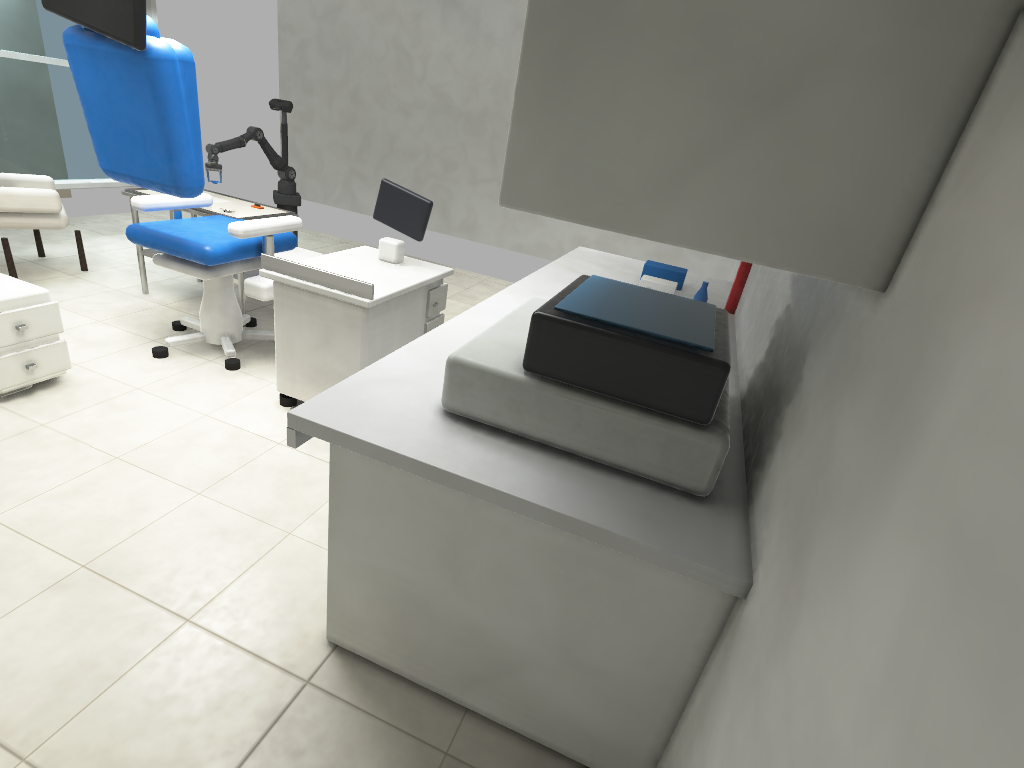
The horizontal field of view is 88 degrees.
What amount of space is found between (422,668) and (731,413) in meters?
1.371

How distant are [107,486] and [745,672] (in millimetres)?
2600

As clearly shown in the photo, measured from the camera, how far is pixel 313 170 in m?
8.885

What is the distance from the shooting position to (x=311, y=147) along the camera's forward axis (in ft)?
28.691

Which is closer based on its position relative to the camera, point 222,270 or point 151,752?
point 151,752

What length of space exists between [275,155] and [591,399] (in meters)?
4.215

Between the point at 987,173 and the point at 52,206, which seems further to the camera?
the point at 52,206

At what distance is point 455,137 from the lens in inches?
309.82

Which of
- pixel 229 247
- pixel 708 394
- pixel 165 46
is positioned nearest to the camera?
pixel 708 394

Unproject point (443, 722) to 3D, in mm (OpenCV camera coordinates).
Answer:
(-216, 1066, 1678)

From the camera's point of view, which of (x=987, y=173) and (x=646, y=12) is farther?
(x=646, y=12)

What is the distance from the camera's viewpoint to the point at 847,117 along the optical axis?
85.0 centimetres

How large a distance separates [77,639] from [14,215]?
3.887 metres

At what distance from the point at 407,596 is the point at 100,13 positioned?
9.618ft

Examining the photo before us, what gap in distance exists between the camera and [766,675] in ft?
2.998

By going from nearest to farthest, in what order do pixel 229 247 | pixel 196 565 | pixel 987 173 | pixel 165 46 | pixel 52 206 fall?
pixel 987 173 → pixel 196 565 → pixel 165 46 → pixel 229 247 → pixel 52 206

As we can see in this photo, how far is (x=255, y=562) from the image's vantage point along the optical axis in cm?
211.4

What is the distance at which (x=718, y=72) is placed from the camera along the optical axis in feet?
2.911

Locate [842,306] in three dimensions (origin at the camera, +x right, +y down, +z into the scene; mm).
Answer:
(703, -165, 1135)

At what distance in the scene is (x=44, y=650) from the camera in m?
1.675

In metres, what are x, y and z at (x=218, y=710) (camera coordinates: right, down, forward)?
(-0.882, 0.981, 1.602)

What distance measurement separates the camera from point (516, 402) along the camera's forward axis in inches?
58.40

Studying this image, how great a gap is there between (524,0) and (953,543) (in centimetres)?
820.5
